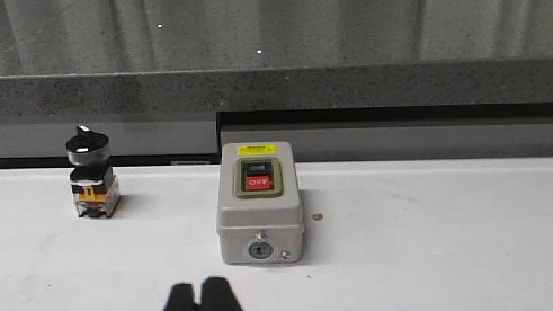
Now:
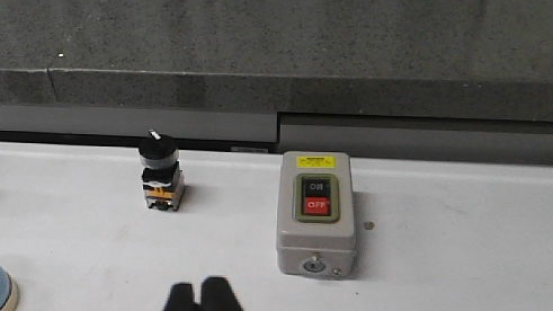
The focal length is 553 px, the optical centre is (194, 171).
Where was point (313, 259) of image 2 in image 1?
[259, 239]
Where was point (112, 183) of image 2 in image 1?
[40, 198]
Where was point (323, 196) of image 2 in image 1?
[265, 174]
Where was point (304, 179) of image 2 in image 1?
[245, 163]
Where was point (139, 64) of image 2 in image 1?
[69, 70]
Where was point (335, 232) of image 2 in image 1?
[279, 205]
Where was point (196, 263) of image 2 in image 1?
[131, 262]
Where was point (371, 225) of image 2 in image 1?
[319, 217]
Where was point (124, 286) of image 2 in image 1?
[46, 290]
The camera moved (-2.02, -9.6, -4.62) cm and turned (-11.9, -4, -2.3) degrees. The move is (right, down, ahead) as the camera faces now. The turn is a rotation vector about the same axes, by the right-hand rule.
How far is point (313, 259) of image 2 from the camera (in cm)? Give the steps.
Same point in image 1: (259, 239)
Lens distortion: small
Corrected for the turn = (259, 239) rotated by (11.9, 4, 2.3) degrees = (298, 127)
Shift in y = 127 - 259 = -132 px
Pixels from centre = 127 - 171 = -44 px
Depth = (focal length * move down - pixels from centre * move ahead) / shift = (553 * (-9.6) - (-44) * (-4.62)) / (-132) = (-5308.8 - 203.28) / (-132) = -5512.08 / (-132) = 41.8 cm
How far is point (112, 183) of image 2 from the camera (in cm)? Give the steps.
Same point in image 1: (40, 198)
Lens distortion: small
Corrected for the turn = (40, 198) rotated by (11.9, 4, 2.3) degrees = (81, 77)
Shift in y = 77 - 183 = -106 px
Pixels from centre = 77 - 171 = -94 px
Depth = (focal length * move down - pixels from centre * move ahead) / shift = (553 * (-9.6) - (-94) * (-4.62)) / (-106) = (-5308.8 - 434.28) / (-106) = -5743.08 / (-106) = 54.2 cm
